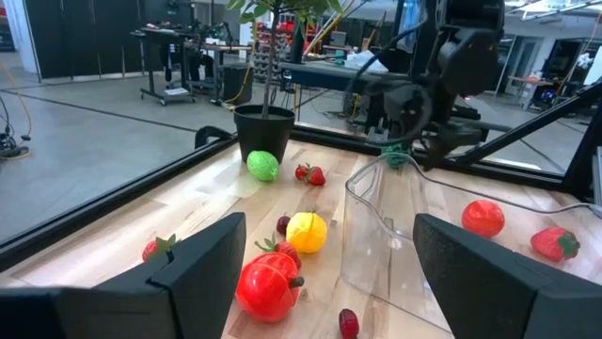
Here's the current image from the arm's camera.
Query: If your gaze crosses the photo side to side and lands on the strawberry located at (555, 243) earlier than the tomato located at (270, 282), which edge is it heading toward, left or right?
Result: left
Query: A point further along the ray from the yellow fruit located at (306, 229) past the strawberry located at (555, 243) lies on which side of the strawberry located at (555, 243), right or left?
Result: right
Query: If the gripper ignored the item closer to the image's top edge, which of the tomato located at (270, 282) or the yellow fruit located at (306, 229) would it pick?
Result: the tomato
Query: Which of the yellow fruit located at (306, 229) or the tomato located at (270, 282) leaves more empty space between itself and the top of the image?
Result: the tomato
